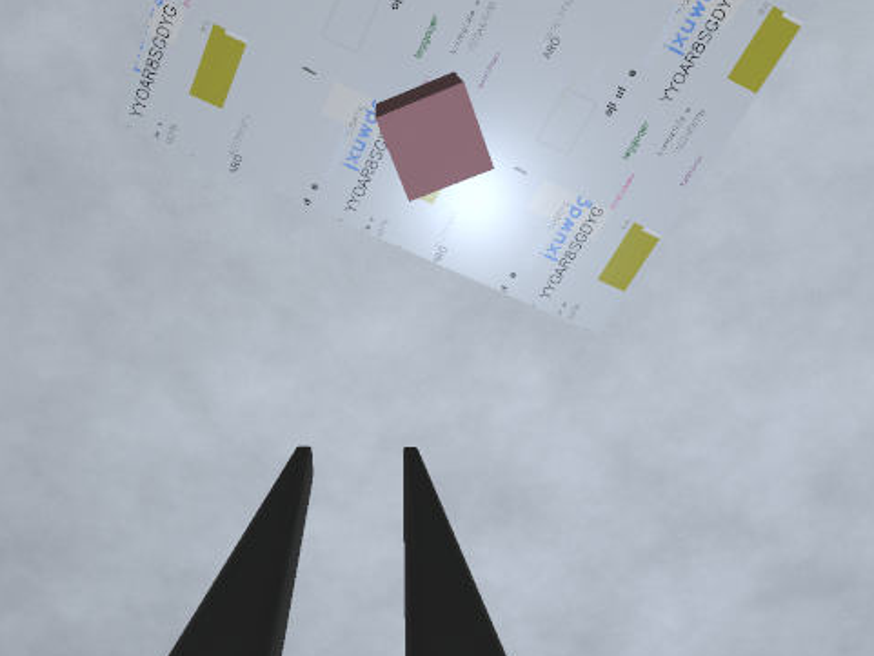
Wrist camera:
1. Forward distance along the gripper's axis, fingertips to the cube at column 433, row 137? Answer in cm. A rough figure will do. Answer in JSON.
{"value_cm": 7}
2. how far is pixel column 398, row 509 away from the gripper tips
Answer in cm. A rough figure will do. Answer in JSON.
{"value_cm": 19}
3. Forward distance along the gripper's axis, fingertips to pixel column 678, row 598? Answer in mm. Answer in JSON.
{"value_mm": 135}
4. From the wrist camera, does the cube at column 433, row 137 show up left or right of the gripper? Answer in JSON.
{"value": "right"}
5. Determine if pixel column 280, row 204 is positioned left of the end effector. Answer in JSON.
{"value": true}
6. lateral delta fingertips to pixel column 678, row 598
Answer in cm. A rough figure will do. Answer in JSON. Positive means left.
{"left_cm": -16}
